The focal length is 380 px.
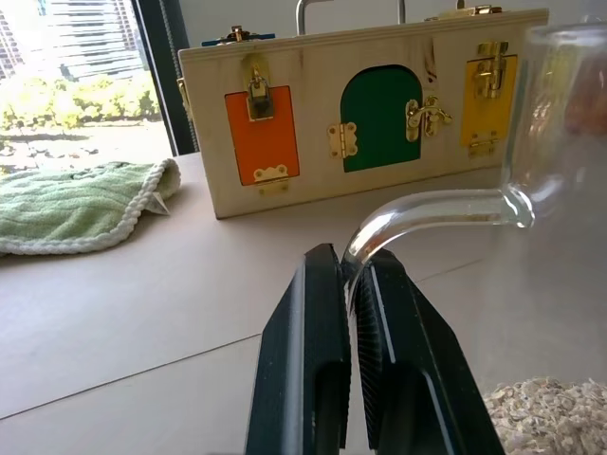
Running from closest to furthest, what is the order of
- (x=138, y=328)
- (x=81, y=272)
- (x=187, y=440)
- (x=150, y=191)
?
1. (x=187, y=440)
2. (x=138, y=328)
3. (x=81, y=272)
4. (x=150, y=191)

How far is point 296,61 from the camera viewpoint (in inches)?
10.37

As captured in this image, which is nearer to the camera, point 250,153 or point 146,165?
point 250,153

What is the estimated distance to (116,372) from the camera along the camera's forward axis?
16.8 cm

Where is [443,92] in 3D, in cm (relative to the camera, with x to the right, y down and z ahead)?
(11.4, -11.1, 30.1)

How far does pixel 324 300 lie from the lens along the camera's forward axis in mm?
69

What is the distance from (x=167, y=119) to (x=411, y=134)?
20.89 inches

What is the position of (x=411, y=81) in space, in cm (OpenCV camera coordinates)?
(8.5, -11.5, 29.1)

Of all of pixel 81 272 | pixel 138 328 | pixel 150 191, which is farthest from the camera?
pixel 150 191

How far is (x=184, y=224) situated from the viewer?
30.7 cm

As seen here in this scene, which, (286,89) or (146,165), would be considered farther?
(146,165)

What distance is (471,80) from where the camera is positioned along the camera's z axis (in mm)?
301

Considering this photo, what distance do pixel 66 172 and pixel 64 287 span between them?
17.3 centimetres

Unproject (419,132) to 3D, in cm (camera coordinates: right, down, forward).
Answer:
(9.8, -8.1, 31.2)

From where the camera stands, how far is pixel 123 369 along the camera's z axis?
0.170m

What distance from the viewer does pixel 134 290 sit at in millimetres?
230

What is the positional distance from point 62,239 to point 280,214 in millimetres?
168

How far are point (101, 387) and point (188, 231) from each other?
0.147m

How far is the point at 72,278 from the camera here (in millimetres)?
251

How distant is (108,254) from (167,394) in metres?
0.159

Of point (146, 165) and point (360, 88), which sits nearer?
point (360, 88)

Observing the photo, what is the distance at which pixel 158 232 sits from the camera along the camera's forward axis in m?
0.299

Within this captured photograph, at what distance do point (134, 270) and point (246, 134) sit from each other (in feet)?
0.410
